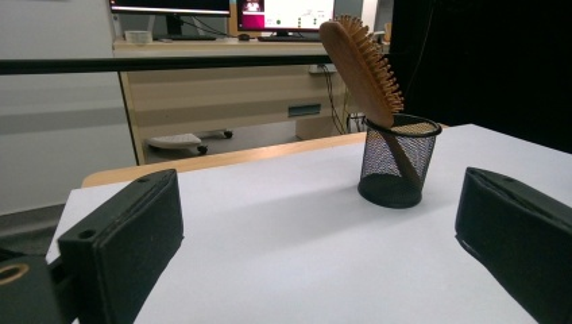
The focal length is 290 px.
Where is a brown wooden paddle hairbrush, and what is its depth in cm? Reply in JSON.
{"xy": [352, 49], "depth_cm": 27.2}
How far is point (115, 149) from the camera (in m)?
1.32
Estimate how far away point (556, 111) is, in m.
1.13
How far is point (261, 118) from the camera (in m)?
1.60
